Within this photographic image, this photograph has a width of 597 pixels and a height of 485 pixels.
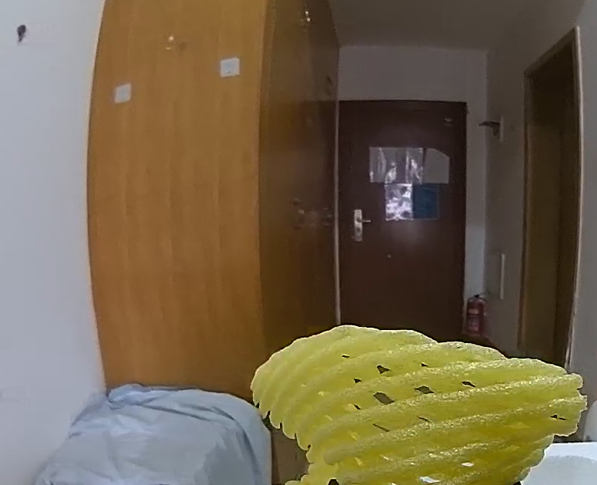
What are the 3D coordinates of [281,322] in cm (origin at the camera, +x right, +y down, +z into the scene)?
(-6.2, 27.8, 165.8)

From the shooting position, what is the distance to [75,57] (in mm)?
1329

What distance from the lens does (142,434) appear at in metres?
1.192

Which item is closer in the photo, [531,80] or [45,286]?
[45,286]

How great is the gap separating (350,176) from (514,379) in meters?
3.832

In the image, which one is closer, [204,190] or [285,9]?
[204,190]

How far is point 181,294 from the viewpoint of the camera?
4.689 ft

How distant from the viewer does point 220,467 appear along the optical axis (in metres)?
1.100

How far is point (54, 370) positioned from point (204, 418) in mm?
480

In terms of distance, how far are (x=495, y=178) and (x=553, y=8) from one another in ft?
4.989

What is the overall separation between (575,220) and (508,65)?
157.9 centimetres

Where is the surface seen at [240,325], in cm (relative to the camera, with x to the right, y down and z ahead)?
(-17.7, 23.8, 140.5)

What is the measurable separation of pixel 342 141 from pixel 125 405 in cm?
295.9

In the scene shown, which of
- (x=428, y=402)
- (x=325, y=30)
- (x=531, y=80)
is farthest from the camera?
(x=325, y=30)

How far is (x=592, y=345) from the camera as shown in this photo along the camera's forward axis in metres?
1.679

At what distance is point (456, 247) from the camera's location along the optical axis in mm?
3742

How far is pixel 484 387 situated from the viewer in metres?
0.085

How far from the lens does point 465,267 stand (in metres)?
3.735

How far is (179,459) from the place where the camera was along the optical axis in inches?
41.34

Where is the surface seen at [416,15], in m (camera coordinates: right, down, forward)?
(0.724, -1.708, 3.152)

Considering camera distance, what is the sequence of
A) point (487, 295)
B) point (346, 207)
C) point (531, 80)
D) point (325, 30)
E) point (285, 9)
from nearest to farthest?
point (285, 9)
point (531, 80)
point (325, 30)
point (487, 295)
point (346, 207)

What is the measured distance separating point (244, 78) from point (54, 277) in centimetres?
77.8

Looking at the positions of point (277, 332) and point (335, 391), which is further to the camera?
point (277, 332)
